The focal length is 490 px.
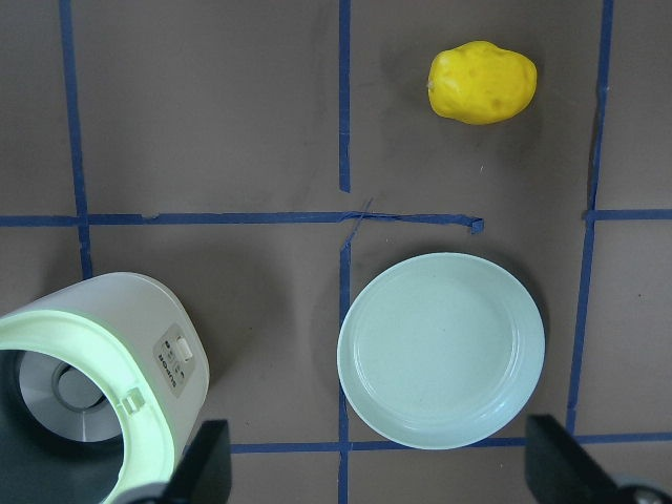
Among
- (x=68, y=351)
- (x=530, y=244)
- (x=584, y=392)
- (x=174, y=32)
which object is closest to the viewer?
(x=68, y=351)

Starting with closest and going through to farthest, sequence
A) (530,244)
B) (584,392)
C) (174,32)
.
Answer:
(174,32), (530,244), (584,392)

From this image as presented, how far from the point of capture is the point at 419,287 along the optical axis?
1.522 ft

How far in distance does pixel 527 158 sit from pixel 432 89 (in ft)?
0.391

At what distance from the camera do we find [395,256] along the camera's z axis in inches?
18.46

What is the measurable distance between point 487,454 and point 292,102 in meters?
0.408

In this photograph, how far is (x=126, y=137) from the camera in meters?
0.439

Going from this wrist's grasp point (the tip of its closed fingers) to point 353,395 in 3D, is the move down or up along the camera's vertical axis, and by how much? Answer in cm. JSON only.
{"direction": "down", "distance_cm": 8.2}

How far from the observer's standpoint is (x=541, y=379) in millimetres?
497

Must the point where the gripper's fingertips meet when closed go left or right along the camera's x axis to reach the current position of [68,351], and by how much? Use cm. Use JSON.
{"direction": "left", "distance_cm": 17.6}

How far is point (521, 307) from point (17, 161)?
1.598ft

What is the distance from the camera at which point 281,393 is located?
49.0 centimetres

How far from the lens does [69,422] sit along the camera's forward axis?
0.428 m

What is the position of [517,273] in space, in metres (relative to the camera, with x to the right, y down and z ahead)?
(0.171, 0.024, 0.476)

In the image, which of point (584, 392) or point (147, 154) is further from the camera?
point (584, 392)

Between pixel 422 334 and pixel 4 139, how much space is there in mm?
427

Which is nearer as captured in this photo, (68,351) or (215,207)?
(68,351)

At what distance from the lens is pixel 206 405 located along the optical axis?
0.490 meters

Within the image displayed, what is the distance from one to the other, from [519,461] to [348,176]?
0.350m

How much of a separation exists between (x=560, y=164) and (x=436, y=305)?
17.7 cm

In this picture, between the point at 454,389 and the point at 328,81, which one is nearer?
the point at 328,81

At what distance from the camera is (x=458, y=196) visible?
0.460 metres

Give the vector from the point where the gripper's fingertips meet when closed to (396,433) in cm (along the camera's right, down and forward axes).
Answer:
(4.3, 12.3, 32.2)

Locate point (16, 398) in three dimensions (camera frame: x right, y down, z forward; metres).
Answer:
(-0.281, 0.129, 0.415)

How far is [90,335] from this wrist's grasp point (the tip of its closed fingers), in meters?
0.222

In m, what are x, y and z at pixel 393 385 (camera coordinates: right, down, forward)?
(0.051, 0.137, 0.483)

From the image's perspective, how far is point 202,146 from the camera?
1.453ft
